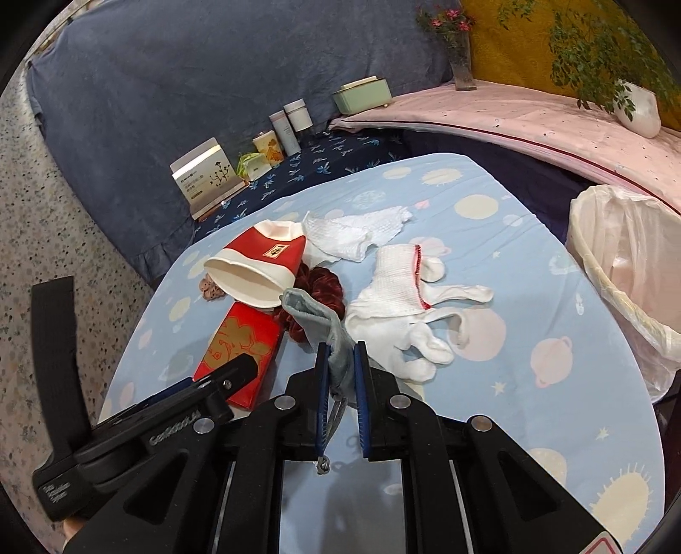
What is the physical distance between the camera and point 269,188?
70.5 cm

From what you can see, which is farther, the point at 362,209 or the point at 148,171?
the point at 148,171

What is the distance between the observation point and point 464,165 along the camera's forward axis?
0.361 m

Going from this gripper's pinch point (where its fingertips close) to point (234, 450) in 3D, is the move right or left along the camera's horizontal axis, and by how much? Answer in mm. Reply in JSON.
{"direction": "left", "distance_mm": 33}

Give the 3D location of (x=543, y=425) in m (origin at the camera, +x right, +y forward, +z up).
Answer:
(0.125, 0.110, -0.086)

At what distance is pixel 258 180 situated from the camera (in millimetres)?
808

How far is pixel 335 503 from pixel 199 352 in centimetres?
22.6

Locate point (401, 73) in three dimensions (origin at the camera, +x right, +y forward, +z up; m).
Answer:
(0.259, 0.856, 0.936)

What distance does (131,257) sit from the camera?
752 millimetres

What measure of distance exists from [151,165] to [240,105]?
1.293 ft

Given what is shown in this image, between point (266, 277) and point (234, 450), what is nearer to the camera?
point (234, 450)

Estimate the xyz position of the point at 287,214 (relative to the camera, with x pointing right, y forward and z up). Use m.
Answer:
(-0.091, 0.427, 0.121)

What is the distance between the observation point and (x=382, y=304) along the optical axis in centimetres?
21.1

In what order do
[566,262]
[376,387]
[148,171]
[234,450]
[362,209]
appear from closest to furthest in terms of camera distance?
1. [234,450]
2. [376,387]
3. [566,262]
4. [362,209]
5. [148,171]

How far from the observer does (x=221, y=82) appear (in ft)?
2.165

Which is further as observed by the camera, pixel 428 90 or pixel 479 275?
pixel 428 90

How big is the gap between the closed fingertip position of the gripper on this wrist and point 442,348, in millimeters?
85

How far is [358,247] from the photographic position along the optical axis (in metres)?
0.280

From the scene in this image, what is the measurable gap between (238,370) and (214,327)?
171 millimetres

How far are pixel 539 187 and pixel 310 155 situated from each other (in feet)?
2.324

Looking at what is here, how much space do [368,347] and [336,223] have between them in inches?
6.33

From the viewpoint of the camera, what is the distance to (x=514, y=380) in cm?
14.0

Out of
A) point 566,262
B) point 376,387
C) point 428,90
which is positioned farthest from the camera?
point 428,90

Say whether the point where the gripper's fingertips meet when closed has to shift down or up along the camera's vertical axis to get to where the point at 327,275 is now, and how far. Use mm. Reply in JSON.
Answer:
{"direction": "up", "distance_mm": 47}

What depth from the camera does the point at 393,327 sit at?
19.9cm

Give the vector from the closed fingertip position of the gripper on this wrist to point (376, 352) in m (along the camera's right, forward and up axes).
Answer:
(0.025, 0.065, -0.013)

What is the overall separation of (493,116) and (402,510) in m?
0.599
